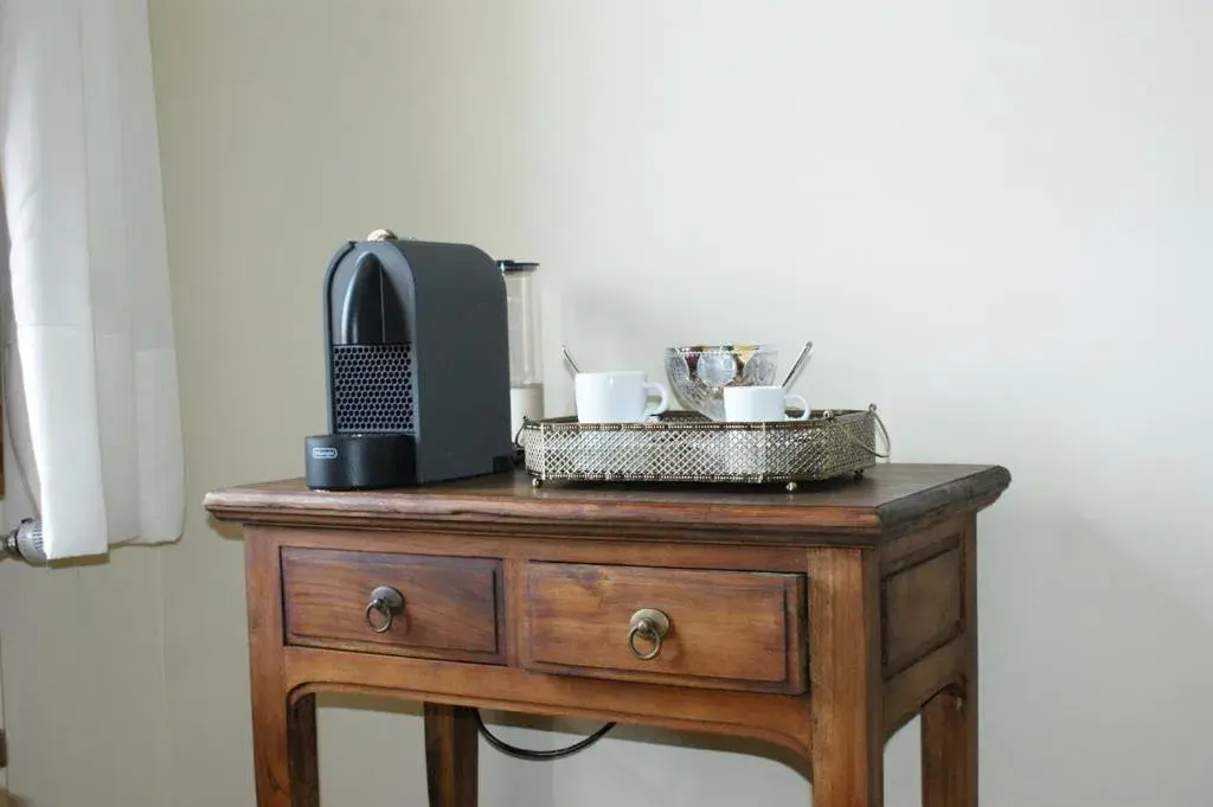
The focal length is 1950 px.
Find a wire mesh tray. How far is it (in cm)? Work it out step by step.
Location: (704, 449)
Edge pixels: (525, 453), (886, 446)
Size in pixels = sqrt((886 - 525)^2 + (453 - 446)^2) = 361 px
Physical size: about 33.9 cm
Depth = focal length * physical size / size in pixels = 1950 * 33.9 / 361 = 183.1 cm
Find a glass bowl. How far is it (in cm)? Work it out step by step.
Location: (717, 372)
Edge pixels: (669, 383), (777, 362)
Size in pixels = sqrt((777 - 669)^2 + (383 - 362)^2) = 110 px
Physical size: about 11.3 cm
Depth = focal length * physical size / size in pixels = 1950 * 11.3 / 110 = 200.3 cm
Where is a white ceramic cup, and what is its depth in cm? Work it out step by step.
Location: (617, 397)
Edge pixels: (575, 396), (668, 398)
Size in pixels = sqrt((668 - 575)^2 + (398 - 396)^2) = 93 px
Physical size: about 9.3 cm
Depth = focal length * physical size / size in pixels = 1950 * 9.3 / 93 = 195.0 cm
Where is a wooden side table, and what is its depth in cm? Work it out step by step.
Location: (623, 616)
Edge pixels: (254, 610), (975, 622)
Size in pixels = sqrt((975 - 254)^2 + (622 - 610)^2) = 721 px
Physical size: about 67.5 cm
Depth = focal length * physical size / size in pixels = 1950 * 67.5 / 721 = 182.6 cm
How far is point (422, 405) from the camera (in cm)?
195.9
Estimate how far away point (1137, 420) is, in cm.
202.0
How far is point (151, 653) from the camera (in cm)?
262.0
